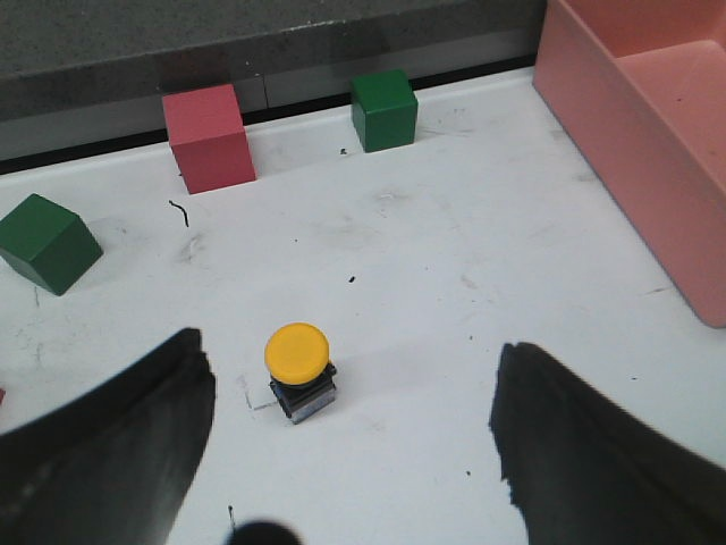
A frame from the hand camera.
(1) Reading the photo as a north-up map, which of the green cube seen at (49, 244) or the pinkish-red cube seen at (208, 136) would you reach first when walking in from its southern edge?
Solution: the green cube
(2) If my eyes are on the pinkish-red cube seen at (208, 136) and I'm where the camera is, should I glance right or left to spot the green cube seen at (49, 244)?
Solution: left
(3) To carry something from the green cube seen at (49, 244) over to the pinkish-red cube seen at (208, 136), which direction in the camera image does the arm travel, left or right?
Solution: right
